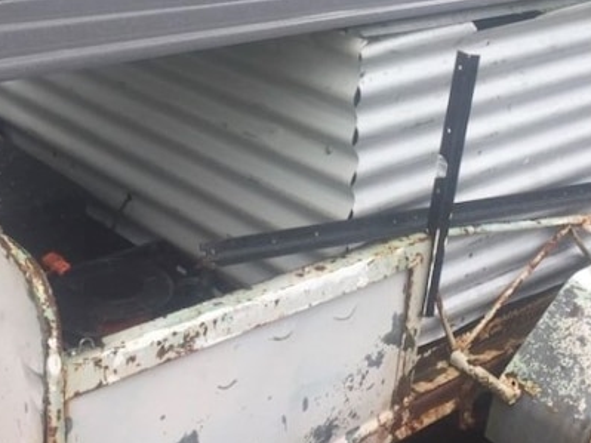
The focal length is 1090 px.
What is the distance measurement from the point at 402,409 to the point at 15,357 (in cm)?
115

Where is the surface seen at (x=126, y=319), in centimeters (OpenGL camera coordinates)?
(-45, -26, -288)

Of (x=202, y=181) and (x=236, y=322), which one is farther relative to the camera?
(x=202, y=181)

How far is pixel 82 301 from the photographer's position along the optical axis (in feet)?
9.71

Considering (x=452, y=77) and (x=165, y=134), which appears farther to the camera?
(x=165, y=134)

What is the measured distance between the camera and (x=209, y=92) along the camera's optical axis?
304 centimetres

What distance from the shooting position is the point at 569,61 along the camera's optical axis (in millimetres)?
3230

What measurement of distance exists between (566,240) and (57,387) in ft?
6.18

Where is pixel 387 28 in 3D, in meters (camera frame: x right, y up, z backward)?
(0.23, 0.47, -2.65)

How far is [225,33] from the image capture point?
2.29 m

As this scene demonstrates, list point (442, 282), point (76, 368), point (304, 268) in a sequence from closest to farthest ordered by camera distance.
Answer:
point (76, 368) < point (304, 268) < point (442, 282)

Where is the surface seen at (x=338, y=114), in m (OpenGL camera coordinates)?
(0.11, 0.27, -2.69)

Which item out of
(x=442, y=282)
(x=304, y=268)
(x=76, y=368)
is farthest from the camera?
(x=442, y=282)

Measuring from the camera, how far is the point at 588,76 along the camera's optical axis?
330cm

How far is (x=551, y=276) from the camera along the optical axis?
3440 mm

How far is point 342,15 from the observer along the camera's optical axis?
2.51 metres

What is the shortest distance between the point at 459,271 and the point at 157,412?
3.65 feet

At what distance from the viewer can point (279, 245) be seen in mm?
2579

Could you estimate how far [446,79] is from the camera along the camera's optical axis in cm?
285

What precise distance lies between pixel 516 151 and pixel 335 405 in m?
0.98

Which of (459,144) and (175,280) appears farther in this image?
(175,280)

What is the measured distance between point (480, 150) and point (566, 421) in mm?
759

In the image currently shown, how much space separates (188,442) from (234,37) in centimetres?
85
